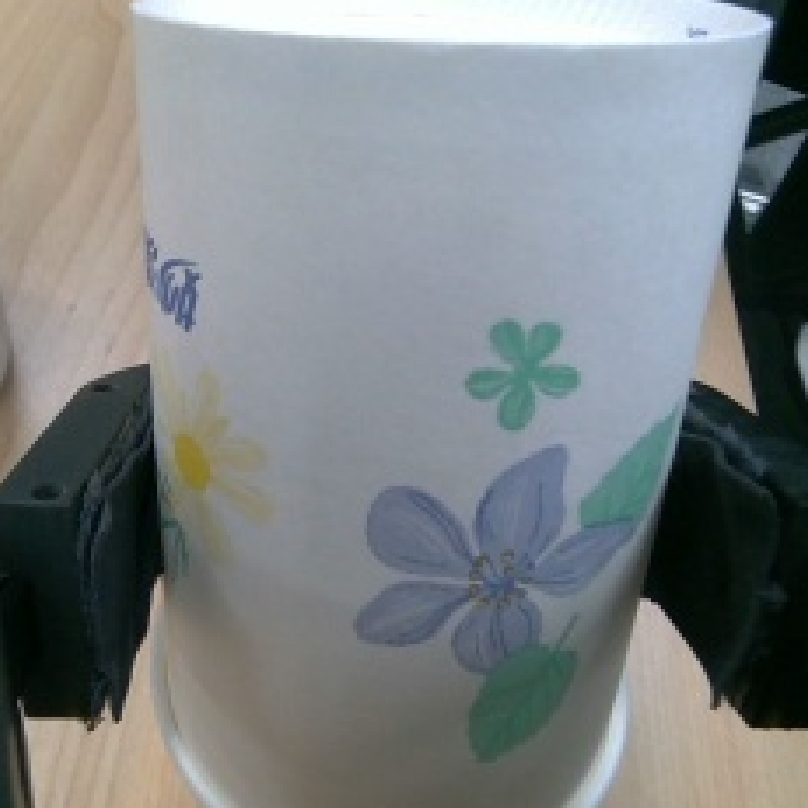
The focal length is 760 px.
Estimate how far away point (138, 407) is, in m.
0.08
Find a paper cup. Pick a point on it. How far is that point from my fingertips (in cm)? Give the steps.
Where the fingertips would meet: at (383, 453), depth ≈ 11.2 cm
Paper cup: at (442, 159), depth ≈ 4.6 cm
Forward = object depth − fingertip depth = 4.6 − 11.2 = -6.6 cm
Right of the fingertips ≈ -0.3 cm
Down from the fingertips ≈ -2.2 cm
Distance = √(forward² + right² + down²) = √((-6.6)² + (-0.3)² + (-2.2)²) = 7.0 cm
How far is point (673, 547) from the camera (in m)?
0.08
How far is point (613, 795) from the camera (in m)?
0.18
